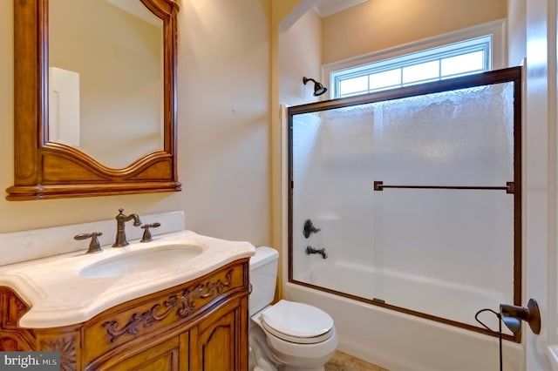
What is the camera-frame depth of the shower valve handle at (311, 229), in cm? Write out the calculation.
Edges: (304, 237), (319, 228)
True size across the view ≈ 15.2 cm
Size in pixels = sqrt((319 - 304)^2 + (237 - 228)^2) = 17 px
Focal length ≈ 280 px
Distance from the camera = focal length * true size / size in pixels = 280 * 15.2 / 17 = 250.4 cm
